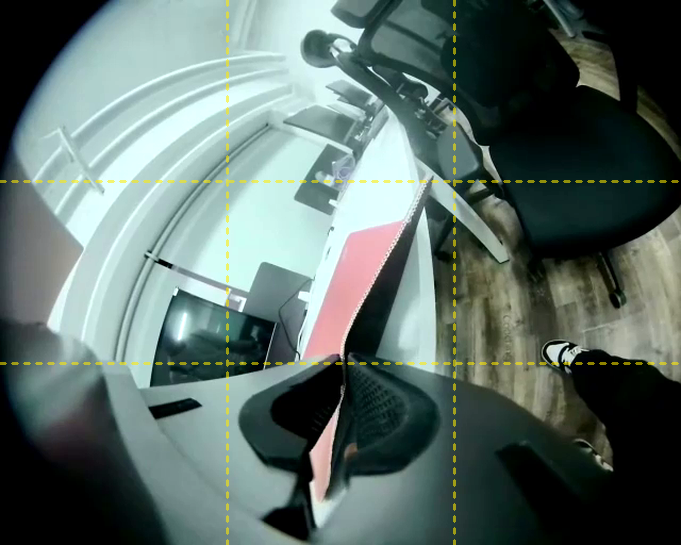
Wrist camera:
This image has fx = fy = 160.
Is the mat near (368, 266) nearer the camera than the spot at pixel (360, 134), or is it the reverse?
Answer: the mat near (368, 266)
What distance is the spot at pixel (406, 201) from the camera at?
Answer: roughly 23.6 centimetres
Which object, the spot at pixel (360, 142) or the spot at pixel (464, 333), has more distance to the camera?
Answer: the spot at pixel (360, 142)
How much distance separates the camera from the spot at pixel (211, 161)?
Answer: roughly 93.1 centimetres
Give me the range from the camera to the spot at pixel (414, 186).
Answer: roughly 23.8 centimetres
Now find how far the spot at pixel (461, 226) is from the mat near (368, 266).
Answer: roughly 103.7 centimetres
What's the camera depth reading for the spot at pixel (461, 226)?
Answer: roughly 93.9 centimetres
